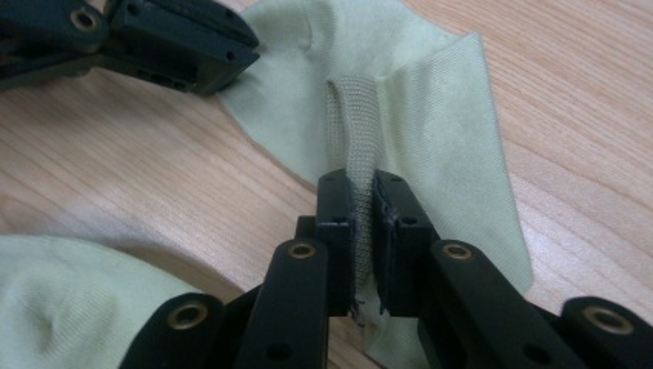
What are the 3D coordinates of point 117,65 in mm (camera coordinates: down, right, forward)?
(-34, -59, 94)

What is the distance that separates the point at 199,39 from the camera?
0.097 m

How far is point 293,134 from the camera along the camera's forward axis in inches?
4.10

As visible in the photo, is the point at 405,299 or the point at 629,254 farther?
the point at 629,254

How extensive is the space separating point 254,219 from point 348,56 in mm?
61

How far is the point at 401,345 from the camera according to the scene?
87mm

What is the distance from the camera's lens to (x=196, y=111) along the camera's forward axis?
0.397 feet

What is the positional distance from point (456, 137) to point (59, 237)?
123 mm

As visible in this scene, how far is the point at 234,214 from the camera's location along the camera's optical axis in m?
0.112

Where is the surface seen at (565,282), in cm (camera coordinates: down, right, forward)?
(3.3, 8.0, 11.1)

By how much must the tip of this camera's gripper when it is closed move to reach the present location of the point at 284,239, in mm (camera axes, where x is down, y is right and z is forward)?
(12, -23, -1)

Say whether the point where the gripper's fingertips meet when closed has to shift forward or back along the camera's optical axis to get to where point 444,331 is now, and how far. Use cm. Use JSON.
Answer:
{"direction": "back", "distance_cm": 4.7}

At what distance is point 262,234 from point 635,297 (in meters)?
0.125

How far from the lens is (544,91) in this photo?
12.8 centimetres

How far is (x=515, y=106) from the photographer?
126 mm

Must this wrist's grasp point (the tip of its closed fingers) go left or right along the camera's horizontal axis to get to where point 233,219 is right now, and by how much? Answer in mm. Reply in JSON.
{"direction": "left", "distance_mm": 40}

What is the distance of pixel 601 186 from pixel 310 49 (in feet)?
0.373

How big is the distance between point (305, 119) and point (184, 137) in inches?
1.83

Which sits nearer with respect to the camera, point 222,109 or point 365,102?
point 365,102

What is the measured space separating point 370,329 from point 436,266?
3.3 centimetres

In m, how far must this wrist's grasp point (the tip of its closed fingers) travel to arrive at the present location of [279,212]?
0.025

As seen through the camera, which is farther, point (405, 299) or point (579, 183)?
point (579, 183)

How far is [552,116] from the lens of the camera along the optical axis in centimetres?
12.5

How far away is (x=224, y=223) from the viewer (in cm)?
11.2

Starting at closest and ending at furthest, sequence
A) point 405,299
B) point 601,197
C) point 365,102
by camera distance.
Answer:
point 405,299 → point 365,102 → point 601,197

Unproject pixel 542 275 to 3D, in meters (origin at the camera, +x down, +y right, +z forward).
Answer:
(0.030, 0.072, 0.110)

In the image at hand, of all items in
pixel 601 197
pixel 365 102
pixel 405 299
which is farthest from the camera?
pixel 601 197
